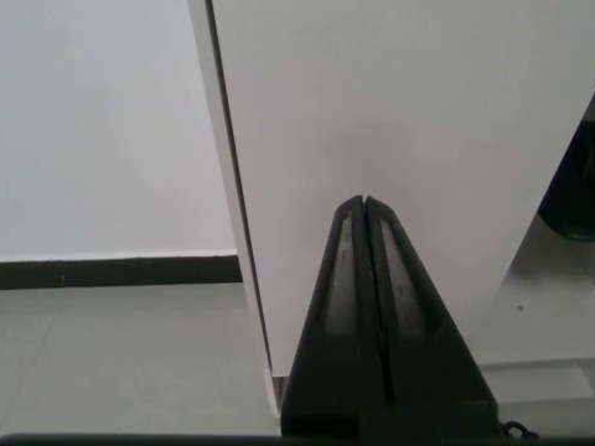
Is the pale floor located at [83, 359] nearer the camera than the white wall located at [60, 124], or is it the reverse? white wall
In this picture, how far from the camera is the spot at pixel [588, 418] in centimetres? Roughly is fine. 55
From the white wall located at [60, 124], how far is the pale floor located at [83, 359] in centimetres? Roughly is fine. 36
